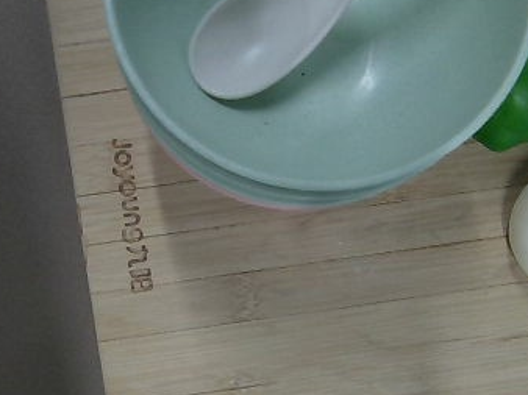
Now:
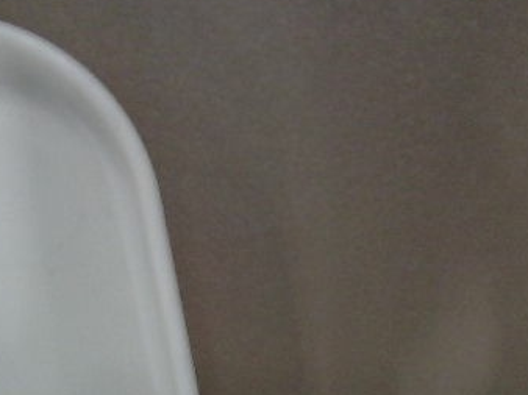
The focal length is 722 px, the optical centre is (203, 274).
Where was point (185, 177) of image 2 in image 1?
out of view
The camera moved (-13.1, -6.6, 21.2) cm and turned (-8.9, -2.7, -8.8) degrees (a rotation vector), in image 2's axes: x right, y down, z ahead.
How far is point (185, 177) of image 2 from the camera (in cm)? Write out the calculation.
In image 1: out of view, so can't triangulate
Depth: about 13.2 cm
